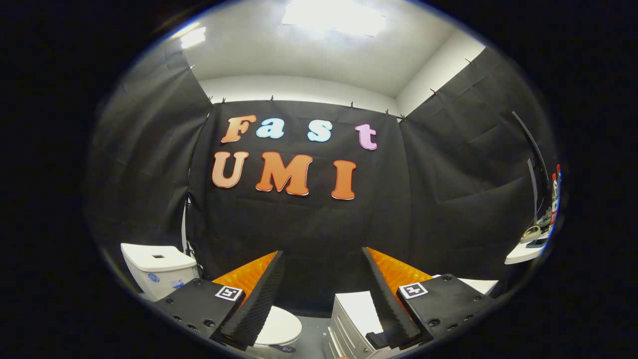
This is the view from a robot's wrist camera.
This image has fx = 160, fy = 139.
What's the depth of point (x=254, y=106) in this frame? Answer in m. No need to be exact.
I'd estimate 1.35 m.
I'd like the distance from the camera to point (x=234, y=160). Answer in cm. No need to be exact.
Roughly 117 cm.
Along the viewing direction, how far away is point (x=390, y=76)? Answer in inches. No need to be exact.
Approximately 75 in.
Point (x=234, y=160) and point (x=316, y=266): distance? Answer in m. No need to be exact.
Around 1.11 m, point to point.
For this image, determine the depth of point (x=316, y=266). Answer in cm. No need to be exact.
Roughly 100 cm.
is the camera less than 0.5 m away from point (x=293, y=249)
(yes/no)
no
